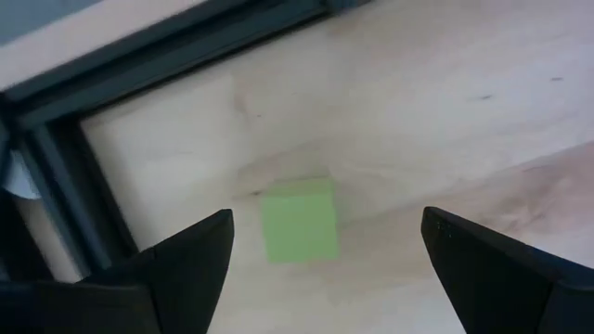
The green block at (299,221), relative to the gripper: left side or right side? Answer in JSON.
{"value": "left"}
